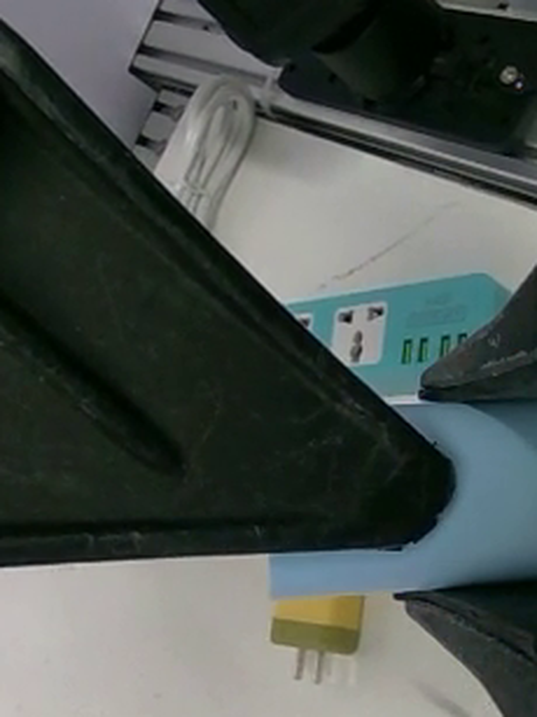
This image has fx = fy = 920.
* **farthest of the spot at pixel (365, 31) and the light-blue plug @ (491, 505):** The spot at pixel (365, 31)
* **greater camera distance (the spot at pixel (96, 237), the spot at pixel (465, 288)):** The spot at pixel (465, 288)
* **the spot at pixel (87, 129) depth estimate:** 0.105 m
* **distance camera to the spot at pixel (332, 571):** 0.124 m
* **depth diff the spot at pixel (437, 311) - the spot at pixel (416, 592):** 0.318 m
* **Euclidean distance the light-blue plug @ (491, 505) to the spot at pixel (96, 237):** 0.055 m
